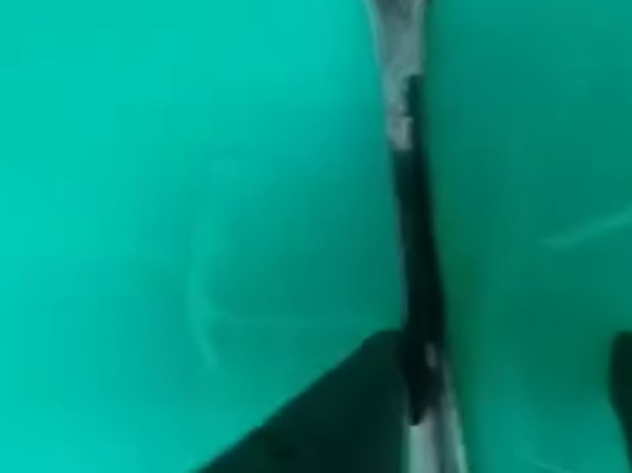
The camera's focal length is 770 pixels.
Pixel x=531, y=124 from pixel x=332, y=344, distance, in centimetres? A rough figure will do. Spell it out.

four centimetres

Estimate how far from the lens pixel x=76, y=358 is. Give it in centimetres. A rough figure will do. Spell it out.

eleven centimetres

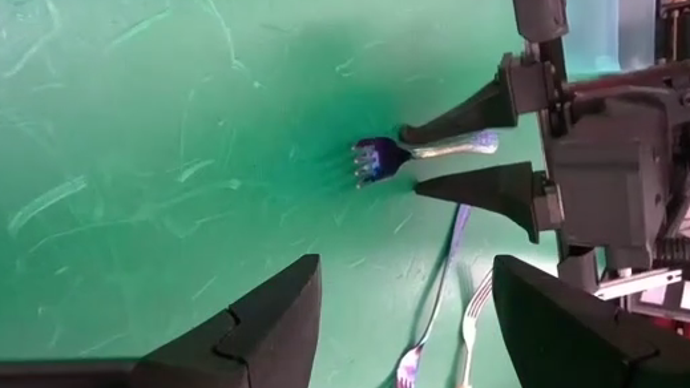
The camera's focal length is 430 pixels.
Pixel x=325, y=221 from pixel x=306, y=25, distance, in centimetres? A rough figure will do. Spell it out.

nine centimetres

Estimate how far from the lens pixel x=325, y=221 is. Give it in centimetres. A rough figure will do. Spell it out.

twenty-two centimetres

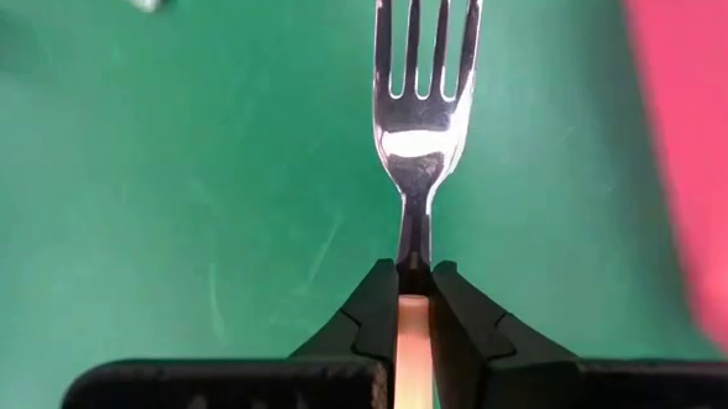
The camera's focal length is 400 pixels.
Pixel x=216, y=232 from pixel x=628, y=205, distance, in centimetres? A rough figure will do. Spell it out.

eighteen centimetres

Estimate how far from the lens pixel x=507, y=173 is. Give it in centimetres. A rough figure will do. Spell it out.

seventeen centimetres

